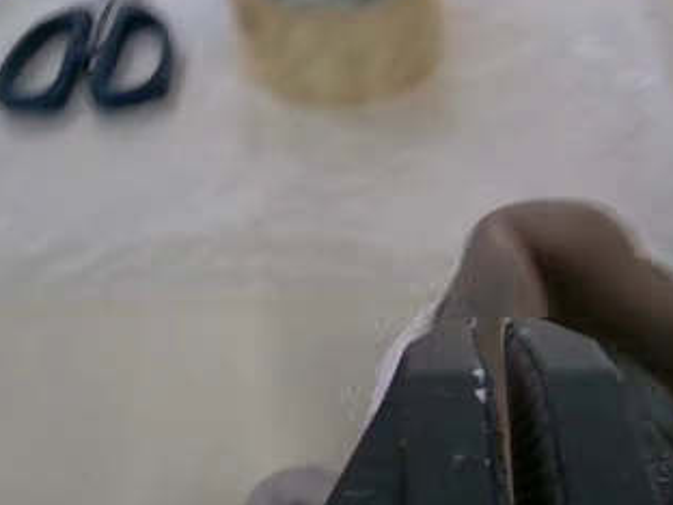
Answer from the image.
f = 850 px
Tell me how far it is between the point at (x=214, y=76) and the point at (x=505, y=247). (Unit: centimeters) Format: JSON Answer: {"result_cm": 27.3}
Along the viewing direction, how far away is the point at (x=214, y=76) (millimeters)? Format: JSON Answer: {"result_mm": 424}
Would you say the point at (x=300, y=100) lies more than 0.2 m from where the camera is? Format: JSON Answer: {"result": true}
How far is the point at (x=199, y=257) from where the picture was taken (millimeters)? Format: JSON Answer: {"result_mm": 341}
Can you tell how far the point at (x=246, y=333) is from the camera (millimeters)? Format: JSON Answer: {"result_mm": 314}
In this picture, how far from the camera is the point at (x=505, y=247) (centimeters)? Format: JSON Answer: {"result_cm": 18.2}
